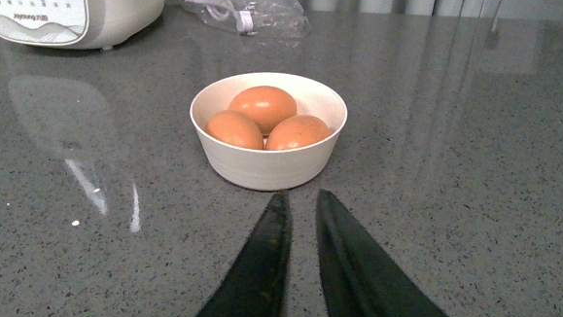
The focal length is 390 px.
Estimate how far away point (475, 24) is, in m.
0.641
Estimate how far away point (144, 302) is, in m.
0.208
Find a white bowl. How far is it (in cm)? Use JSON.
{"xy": [263, 170], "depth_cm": 26.2}
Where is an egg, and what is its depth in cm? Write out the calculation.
Location: (298, 131)
Opposite edges: (268, 137), (326, 125)
Span in pixels = √((326 - 268)² + (137 - 125)²) = 59 px
True span ≈ 4.4 cm
Distance from the camera = focal length · true span / span in pixels = 390 · 4.4 / 59 = 29.1 cm
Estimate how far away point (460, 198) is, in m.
0.281
